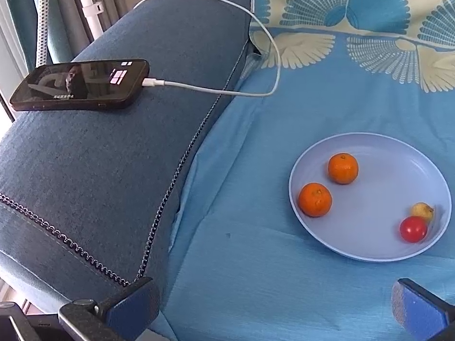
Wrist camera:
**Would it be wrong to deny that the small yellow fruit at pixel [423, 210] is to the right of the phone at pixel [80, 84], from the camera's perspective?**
yes

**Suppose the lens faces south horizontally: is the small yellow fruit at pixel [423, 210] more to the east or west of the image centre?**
west

